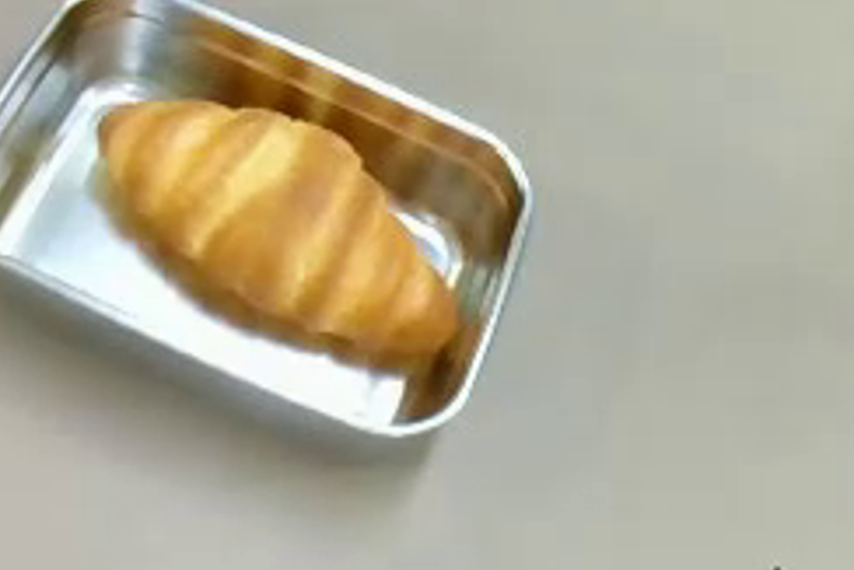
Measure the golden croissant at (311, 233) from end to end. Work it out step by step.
True size ≈ 12.6 cm
Opposite edges: (105, 165), (434, 274)
Size in the image = √((434 − 105)² + (274 − 165)²) = 347 px
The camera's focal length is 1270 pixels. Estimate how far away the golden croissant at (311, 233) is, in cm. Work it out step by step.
Distance = focal length × true size ÷ size in the image = 1270 × 12.6 ÷ 347 = 46.1 cm
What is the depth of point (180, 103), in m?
0.460
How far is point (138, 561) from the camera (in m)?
0.410
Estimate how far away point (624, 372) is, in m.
0.493
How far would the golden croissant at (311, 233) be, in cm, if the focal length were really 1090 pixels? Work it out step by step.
Distance = focal length × true size ÷ size in the image = 1090 × 12.6 ÷ 347 = 39.6 cm
